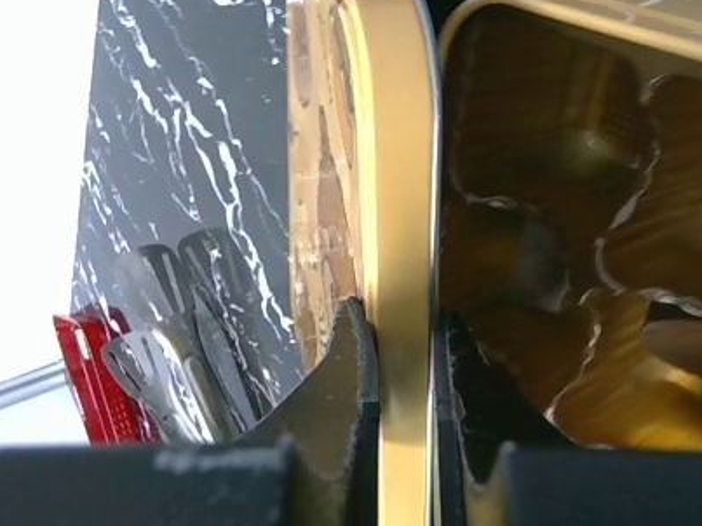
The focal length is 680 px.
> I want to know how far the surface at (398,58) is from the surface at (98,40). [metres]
~0.451 metres
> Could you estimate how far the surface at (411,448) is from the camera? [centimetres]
The camera is 13.0 centimetres from the surface at (411,448).
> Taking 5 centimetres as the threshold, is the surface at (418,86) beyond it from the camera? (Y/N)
Y.
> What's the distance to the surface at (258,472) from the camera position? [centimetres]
The surface at (258,472) sits about 4.1 centimetres away.
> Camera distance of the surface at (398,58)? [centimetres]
The depth is 11.3 centimetres.
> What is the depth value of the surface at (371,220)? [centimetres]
The surface at (371,220) sits about 11.8 centimetres away.
